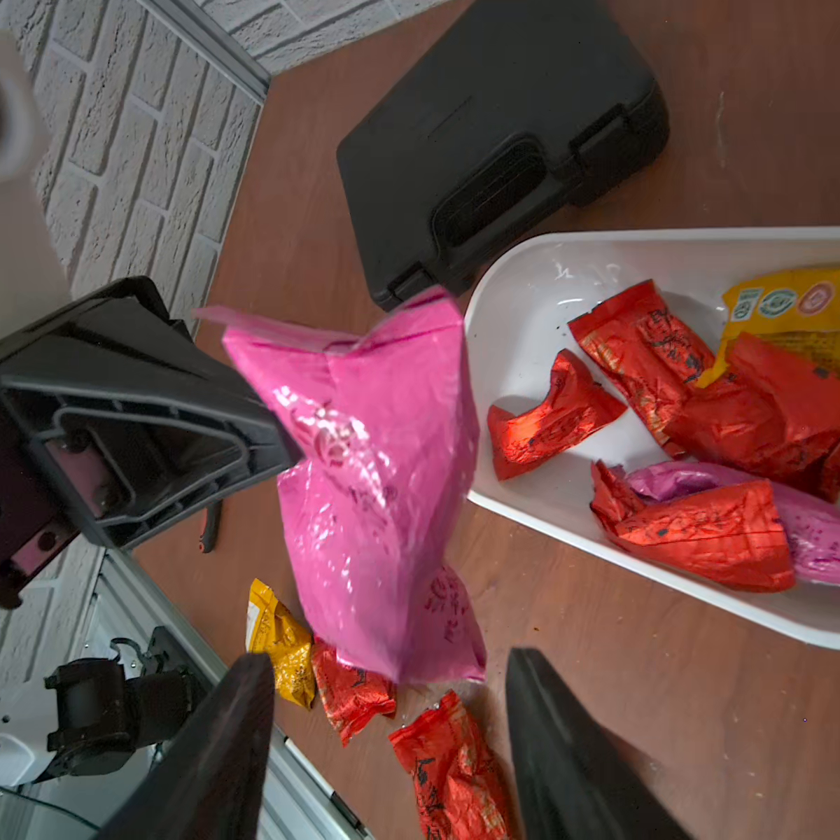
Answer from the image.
Looking through the wrist camera, the vertical separation between the gripper's forward line and the pink tea bag at (x=370, y=400) is 47 millimeters up.
From the end effector fingertips to the red tea bag at (x=576, y=409) it is 235 millimeters.
The lateral shift required before the jaws line up with the pink tea bag at (x=370, y=400) is 6 millimeters to the left.
The approach-axis offset between the TCP and the pink tea bag at (x=370, y=400) is 24 millimeters.
